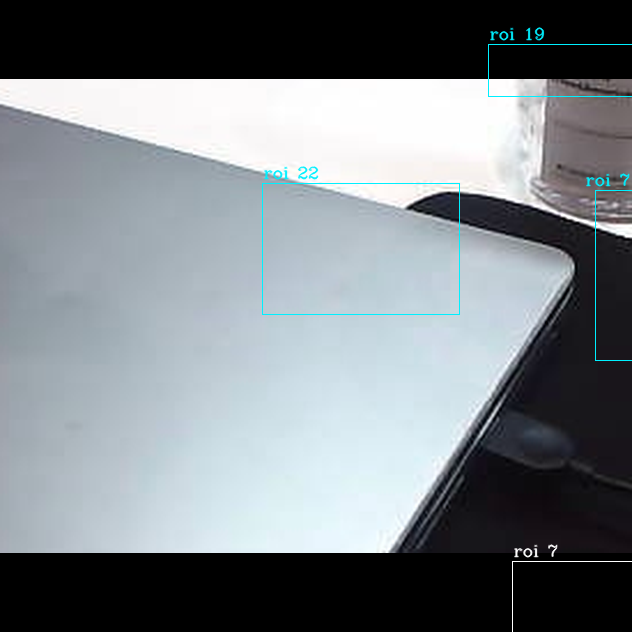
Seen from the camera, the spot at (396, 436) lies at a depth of 23.5 cm.
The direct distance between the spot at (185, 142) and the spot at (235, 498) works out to 20.4 cm.
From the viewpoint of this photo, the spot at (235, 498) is 22.3 cm away.
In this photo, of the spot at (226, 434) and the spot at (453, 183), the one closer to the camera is the spot at (226, 434).
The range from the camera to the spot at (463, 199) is 34.4 cm.
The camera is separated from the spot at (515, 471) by 23.9 cm.
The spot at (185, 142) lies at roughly 39.7 cm from the camera.
